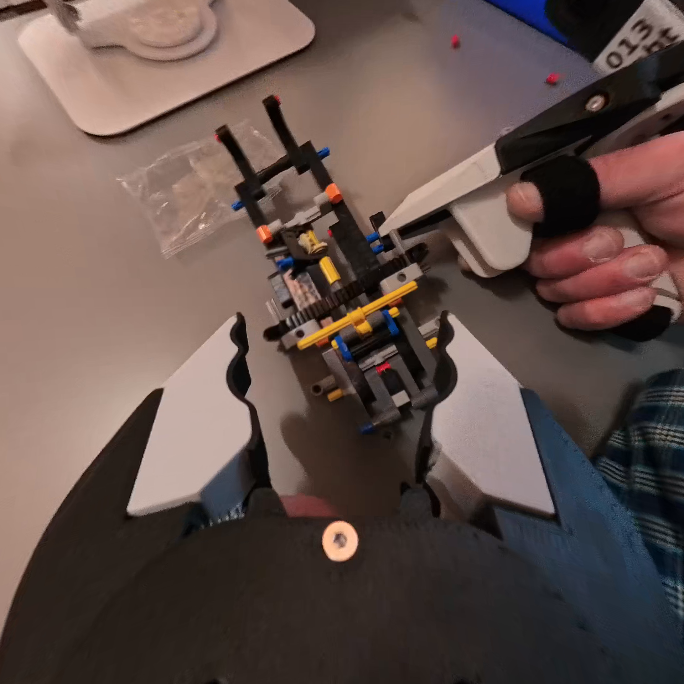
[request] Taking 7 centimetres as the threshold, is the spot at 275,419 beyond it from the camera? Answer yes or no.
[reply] Yes.
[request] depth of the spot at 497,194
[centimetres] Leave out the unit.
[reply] 14.7
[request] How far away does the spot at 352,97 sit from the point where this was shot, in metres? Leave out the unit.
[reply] 0.249
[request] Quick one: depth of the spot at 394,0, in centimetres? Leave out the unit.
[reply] 28.9
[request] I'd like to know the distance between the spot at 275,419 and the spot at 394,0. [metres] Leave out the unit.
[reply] 0.418
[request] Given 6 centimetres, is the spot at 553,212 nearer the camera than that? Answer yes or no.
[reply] No.
